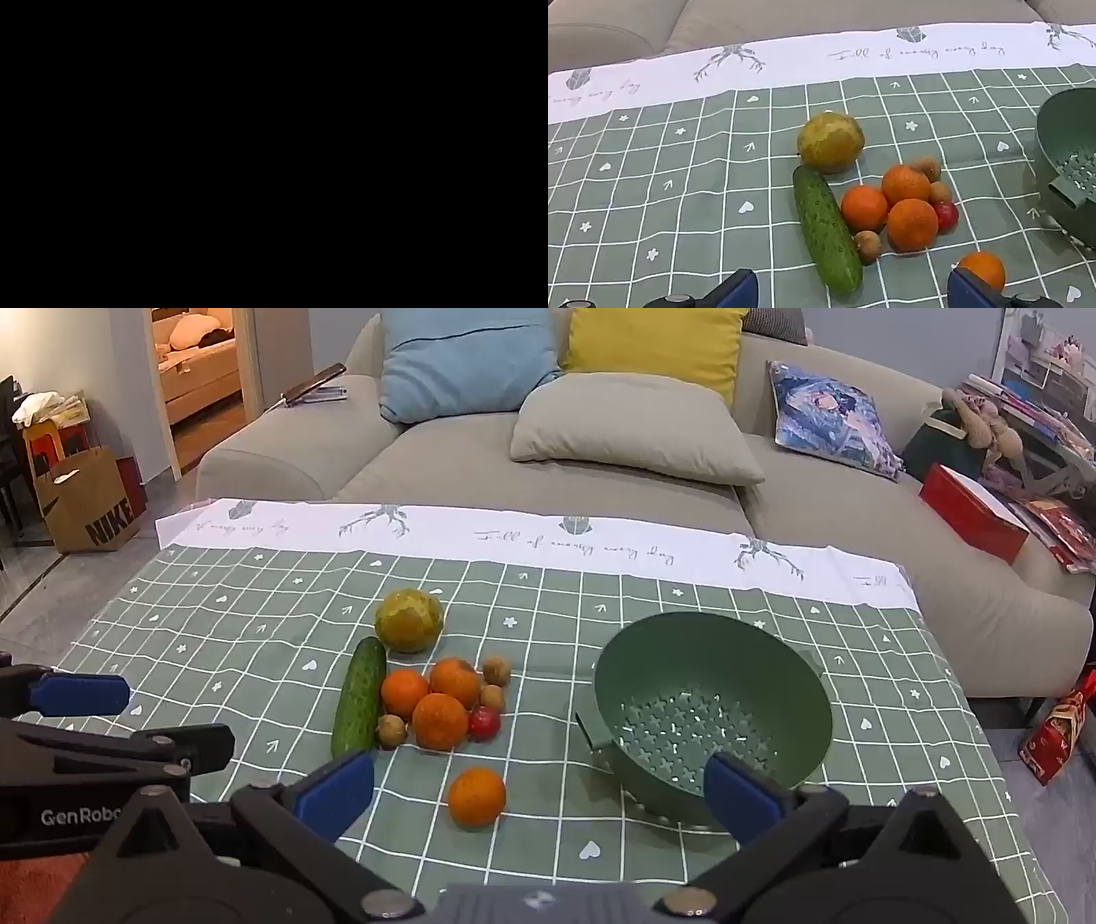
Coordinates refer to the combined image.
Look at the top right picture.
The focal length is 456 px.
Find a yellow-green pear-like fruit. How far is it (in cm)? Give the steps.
Location: (831, 142)
Opposite edges: (801, 127), (858, 155)
Size in the image = √((858 − 801)² + (155 − 127)²) = 64 px
True size ≈ 6.4 cm
Depth = focal length × true size ÷ size in the image = 456 × 6.4 ÷ 64 = 45.6 cm
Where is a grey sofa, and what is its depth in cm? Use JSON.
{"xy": [850, 0], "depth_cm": 80.4}
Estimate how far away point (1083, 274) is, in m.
0.368
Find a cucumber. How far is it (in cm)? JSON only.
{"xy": [827, 231], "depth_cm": 38.3}
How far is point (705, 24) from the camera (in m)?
0.792
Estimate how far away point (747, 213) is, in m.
0.442
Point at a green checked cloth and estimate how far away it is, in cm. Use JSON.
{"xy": [637, 201], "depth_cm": 46.1}
